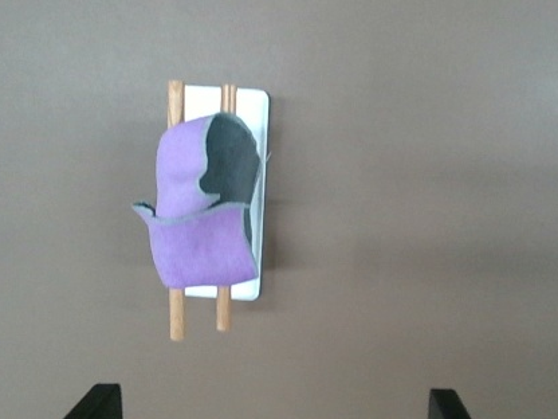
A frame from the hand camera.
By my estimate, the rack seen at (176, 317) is 502 mm from the camera.
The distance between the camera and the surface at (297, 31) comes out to 565 mm.
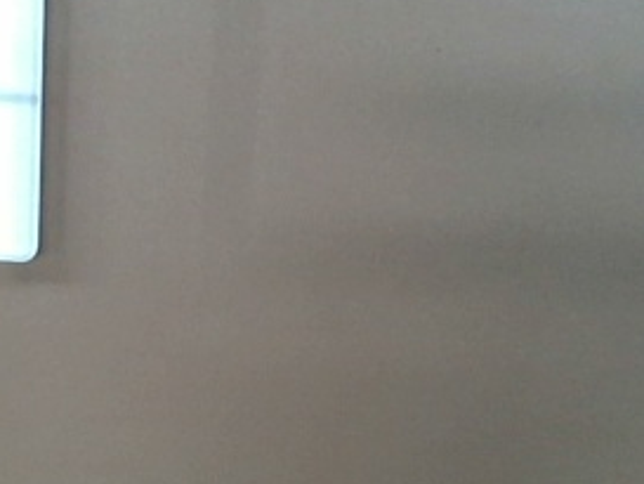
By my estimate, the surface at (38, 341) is 607 mm from the camera.
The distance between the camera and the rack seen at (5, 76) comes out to 554 mm.
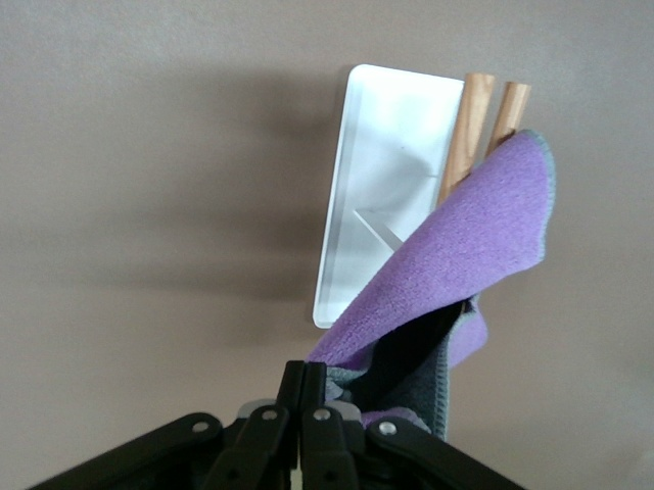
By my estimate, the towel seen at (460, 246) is 188 mm from the camera.
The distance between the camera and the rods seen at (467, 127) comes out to 212 mm.
